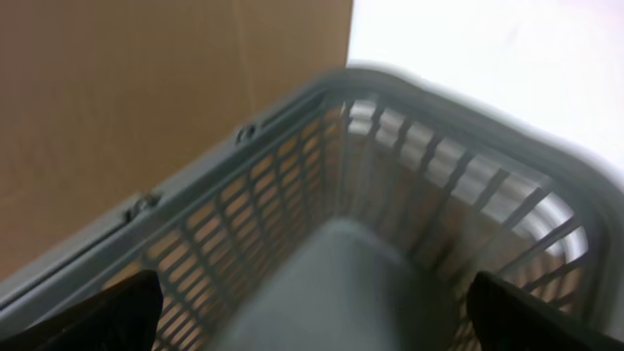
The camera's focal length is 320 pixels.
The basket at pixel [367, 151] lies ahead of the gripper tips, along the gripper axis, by 30 centimetres.
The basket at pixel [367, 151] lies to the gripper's right.
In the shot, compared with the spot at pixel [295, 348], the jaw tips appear higher.
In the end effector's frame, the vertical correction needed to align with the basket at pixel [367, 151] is 8 centimetres down.
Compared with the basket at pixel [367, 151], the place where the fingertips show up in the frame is lower.
